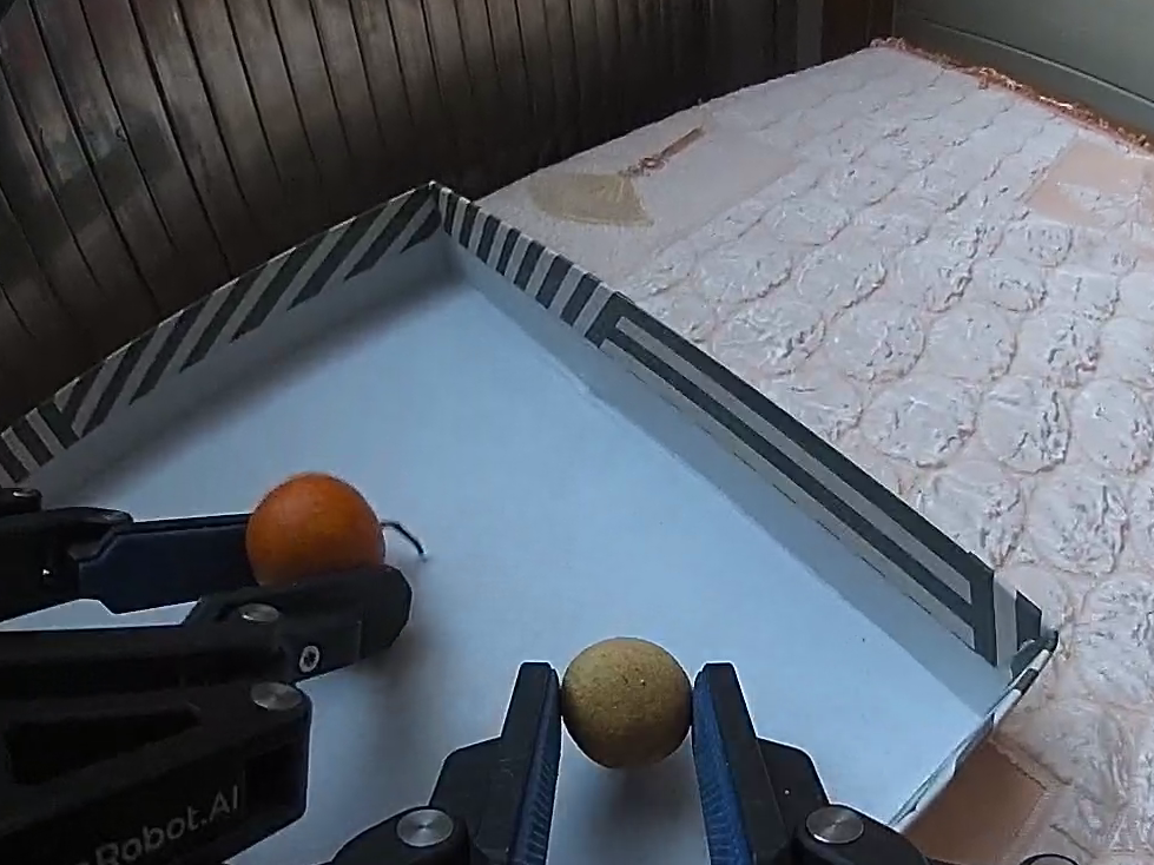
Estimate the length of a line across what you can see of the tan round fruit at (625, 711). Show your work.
True size ≈ 2.2 cm
Edge pixels: (625, 638), (625, 767)
Size in the image = 767 - 638 = 129 px
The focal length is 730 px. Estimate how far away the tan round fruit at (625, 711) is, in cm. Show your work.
Distance = focal length × true size / size in the image = 730 × 2.2 / 129 = 12.4 cm
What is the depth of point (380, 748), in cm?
14.2
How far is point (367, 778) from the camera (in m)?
0.138
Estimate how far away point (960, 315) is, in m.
0.222
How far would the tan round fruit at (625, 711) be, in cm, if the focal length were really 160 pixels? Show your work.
Distance = focal length × true size / size in the image = 160 × 2.2 / 129 = 2.7 cm
